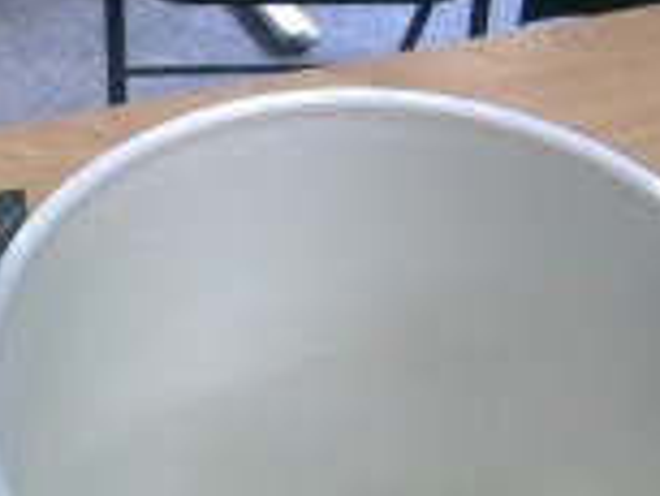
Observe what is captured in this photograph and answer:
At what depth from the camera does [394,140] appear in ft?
0.370

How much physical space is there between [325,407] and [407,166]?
0.039 m

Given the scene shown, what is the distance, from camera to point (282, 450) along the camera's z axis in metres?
0.135

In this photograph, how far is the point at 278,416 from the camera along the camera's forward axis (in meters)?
0.132

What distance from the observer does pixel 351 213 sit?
119mm

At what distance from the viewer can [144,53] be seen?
1631mm

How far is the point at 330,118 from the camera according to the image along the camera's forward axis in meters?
0.110

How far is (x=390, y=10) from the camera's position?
1811mm

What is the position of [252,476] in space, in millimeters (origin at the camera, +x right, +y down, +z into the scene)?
(-11, 33, 135)

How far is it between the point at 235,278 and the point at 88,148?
0.278 m

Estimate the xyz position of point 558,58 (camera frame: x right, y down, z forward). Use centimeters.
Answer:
(11.5, -9.6, 47.9)

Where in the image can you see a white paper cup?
(386, 420)

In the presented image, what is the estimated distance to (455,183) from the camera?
0.376 ft
